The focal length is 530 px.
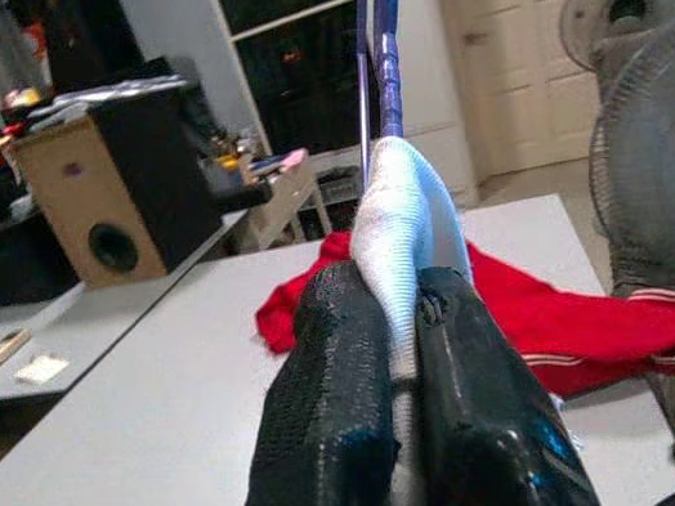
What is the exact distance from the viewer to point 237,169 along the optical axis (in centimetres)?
141.4

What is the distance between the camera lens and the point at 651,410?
0.41 meters

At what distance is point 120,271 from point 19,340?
0.704 feet

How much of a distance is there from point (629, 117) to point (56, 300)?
112.8 centimetres

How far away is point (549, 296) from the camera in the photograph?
0.53m

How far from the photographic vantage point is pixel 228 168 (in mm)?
1379

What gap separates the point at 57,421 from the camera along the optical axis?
66.7cm

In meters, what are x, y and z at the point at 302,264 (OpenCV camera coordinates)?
(-0.061, 0.021, 0.882)

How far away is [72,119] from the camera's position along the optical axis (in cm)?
92.0

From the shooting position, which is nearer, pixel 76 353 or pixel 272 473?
pixel 272 473

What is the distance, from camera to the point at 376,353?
6.6cm

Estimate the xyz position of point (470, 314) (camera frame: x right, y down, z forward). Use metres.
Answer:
(0.018, 0.009, 0.072)

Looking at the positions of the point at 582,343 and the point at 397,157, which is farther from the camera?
the point at 582,343

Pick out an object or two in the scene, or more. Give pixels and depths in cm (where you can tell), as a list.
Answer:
- wooden speaker [98,193]: 98.0 cm
- hanger [380,13]

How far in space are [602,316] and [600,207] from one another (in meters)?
0.50

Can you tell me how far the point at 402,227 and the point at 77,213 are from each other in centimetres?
107.0

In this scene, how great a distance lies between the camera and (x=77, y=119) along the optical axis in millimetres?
913

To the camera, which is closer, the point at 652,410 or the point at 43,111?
the point at 652,410
